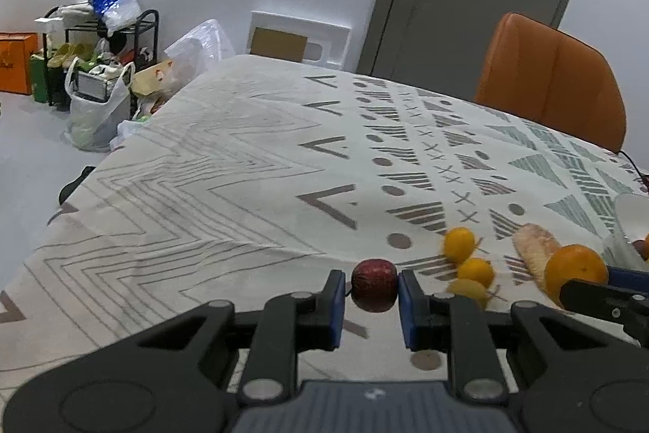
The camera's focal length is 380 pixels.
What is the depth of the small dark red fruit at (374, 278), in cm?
14.5
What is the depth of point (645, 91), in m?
1.056
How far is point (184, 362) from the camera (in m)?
0.062
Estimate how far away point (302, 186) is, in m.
0.275
